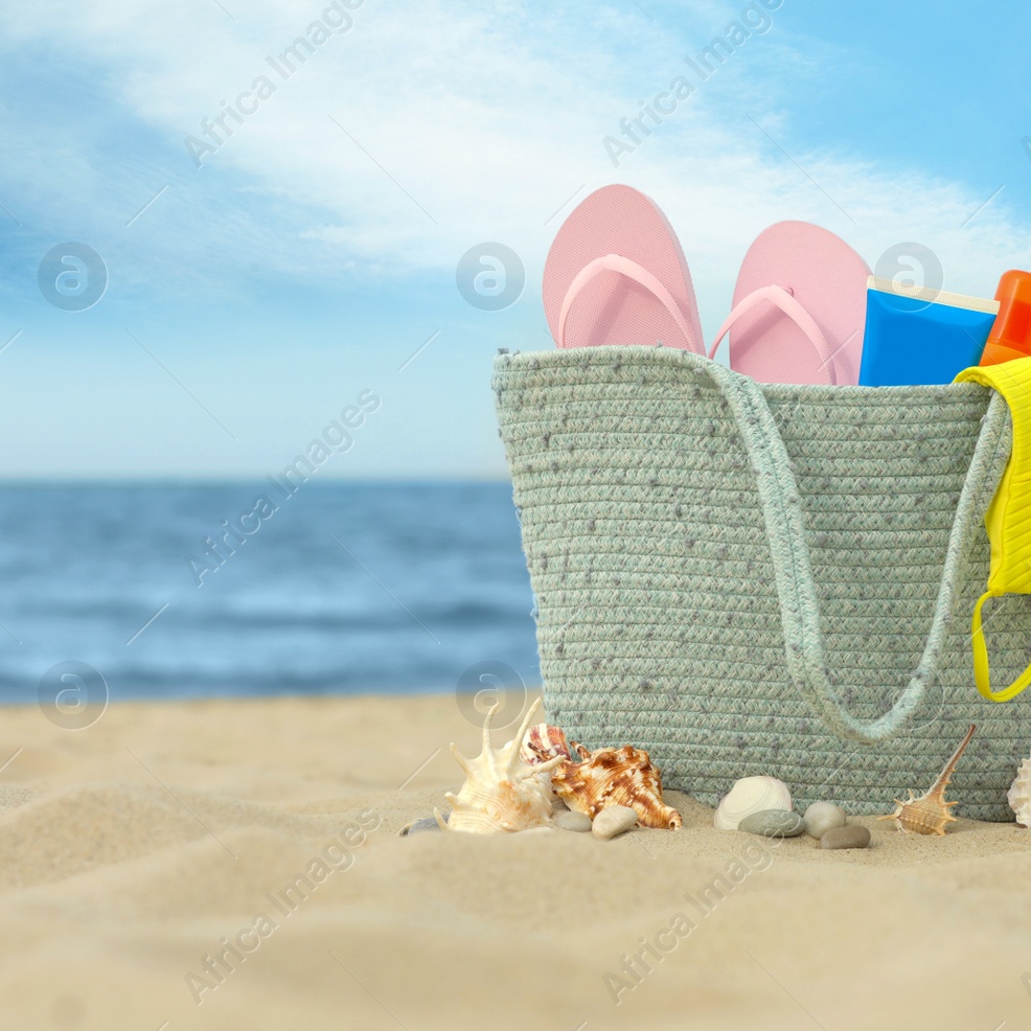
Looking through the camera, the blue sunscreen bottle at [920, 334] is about 97 centimeters away.
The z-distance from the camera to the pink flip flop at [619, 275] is 103 centimeters.
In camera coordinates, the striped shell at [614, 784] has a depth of 96 centimeters.
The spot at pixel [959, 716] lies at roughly 96 centimeters from the camera.
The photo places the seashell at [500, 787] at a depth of 93 centimeters.
